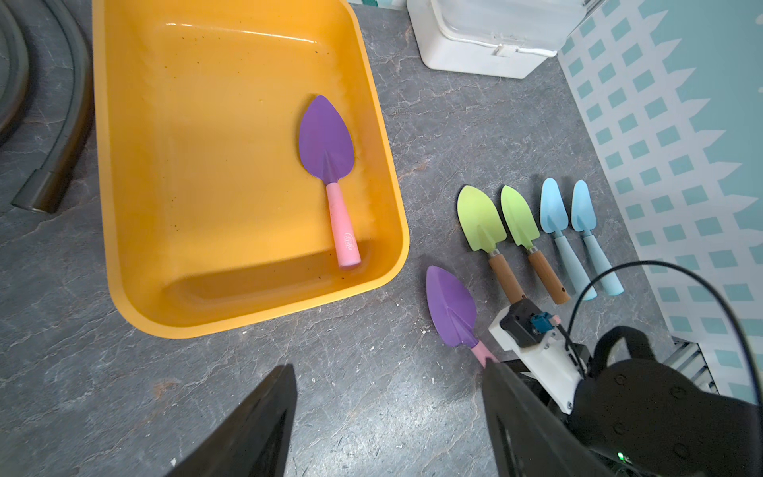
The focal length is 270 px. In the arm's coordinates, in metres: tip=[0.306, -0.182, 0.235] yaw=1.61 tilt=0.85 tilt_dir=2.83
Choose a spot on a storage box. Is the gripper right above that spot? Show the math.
Storage box: pixel (206, 144)
Spot straight below the gripper: (311, 342)
Gap right in the image ≈ -0.132 m
Gap up in the image ≈ 0.196 m
Image right, in the arm's axes = (cos(yaw), sin(yaw)) = (cos(1.61), sin(1.61)) = (-0.039, 0.999)
Image up, in the arm's axes = (-sin(yaw), cos(yaw)) = (-0.999, -0.039)
Move = gap right · image right + gap up · image up = -0.132 · (-0.039, 0.999) + 0.196 · (-0.999, -0.039) = (-0.191, -0.140) m
New position = tip + move = (0.306, -0.182) + (-0.191, -0.140) = (0.115, -0.322) m
Distance to move = √((-0.191)² + (-0.140)²) = 0.237 m
Lined up (within 0.02 m)? 0.237 ≥ 0.02, so no
